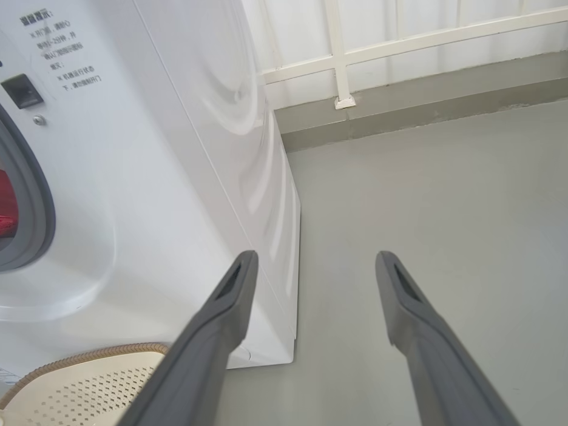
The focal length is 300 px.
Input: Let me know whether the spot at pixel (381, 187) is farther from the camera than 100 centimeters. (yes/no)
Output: No.
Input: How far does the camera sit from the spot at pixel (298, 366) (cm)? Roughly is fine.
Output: Approx. 47 centimeters.
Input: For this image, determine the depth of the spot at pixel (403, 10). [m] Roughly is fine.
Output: Approx. 0.84 meters.
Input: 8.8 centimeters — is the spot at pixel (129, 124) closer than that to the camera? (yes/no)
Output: No.
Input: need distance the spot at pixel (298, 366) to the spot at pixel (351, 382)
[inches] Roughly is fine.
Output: Approx. 3 inches.
